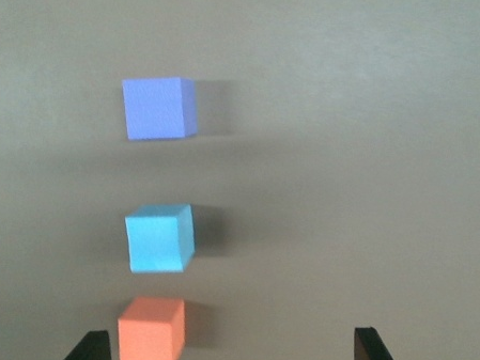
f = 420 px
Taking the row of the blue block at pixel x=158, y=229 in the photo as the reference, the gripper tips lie below it.
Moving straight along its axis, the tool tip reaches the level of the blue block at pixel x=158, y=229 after 277 millimeters.
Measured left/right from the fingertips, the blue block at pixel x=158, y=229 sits 94 millimeters to the left.
